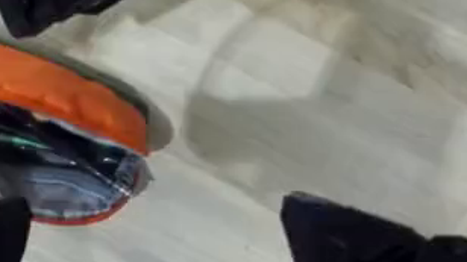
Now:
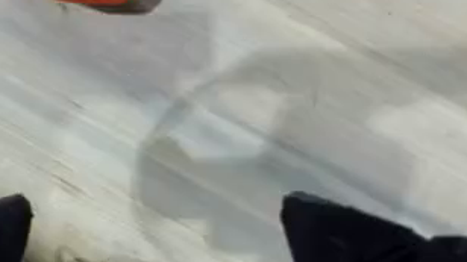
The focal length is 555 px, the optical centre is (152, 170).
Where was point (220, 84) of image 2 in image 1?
[200, 251]
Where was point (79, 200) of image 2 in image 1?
out of view
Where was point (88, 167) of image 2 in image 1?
out of view
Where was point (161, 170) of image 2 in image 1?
out of view
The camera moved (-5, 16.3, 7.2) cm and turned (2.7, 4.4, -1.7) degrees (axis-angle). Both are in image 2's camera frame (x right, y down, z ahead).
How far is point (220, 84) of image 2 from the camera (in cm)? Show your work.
Same point in image 1: (200, 251)
Lens distortion: small
Without the rotation = (200, 251) rotated by (-2.7, -4.4, 1.7) degrees = (155, 278)
Disparity in y = 278 - 84 = 194 px
Pixels from centre = 278 - 170 = 108 px
Depth = (focal length * move down - pixels from centre * move ahead) / disparity = (555 * 16.3 - 108 * 7.2) / 194 = (9046.5 - 777.6) / 194 = 8268.9 / 194 = 42.6 cm
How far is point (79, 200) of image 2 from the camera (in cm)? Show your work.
Same point in image 1: out of view, so can't triangulate
Depth by eye ~ 45.6 cm
